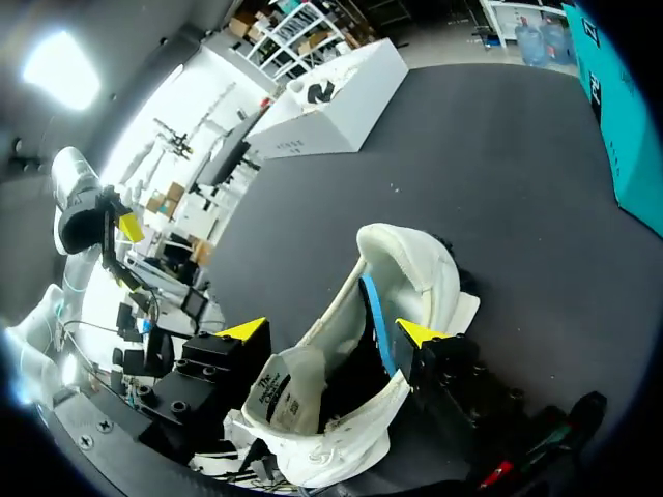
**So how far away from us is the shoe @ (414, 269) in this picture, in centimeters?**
10.7 centimeters from the camera.

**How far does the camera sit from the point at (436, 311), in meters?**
0.110 meters from the camera.

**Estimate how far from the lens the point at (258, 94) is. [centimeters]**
The depth is 380.5 centimeters.

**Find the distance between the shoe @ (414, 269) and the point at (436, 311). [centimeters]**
~3.0 centimeters

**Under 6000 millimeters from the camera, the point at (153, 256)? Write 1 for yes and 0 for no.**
1

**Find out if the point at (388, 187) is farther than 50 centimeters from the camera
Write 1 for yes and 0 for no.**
0

